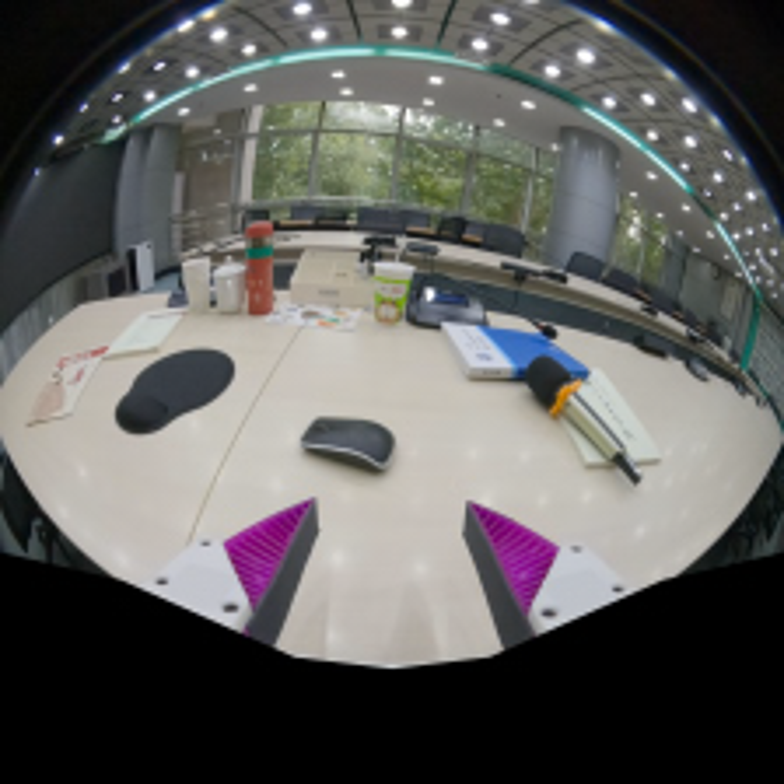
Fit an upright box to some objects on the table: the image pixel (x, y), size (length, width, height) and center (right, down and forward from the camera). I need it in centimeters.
- black computer mouse: [355, 442], [10.4, 5.5, 2.7], [-5.0, 6.0, 34.8] cm

